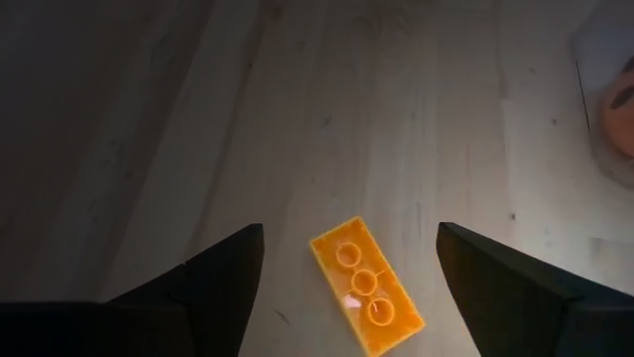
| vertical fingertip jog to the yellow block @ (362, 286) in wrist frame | Down 0.054 metres |
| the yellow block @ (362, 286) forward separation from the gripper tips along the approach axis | 0.041 metres |
